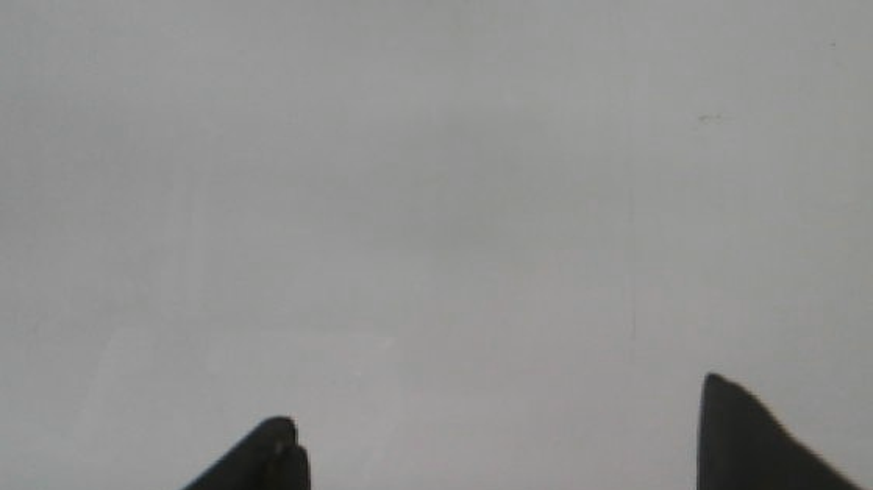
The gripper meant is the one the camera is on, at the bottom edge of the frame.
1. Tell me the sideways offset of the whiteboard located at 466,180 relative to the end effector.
0.6 inches to the left
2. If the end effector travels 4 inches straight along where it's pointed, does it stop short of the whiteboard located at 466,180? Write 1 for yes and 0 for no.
1
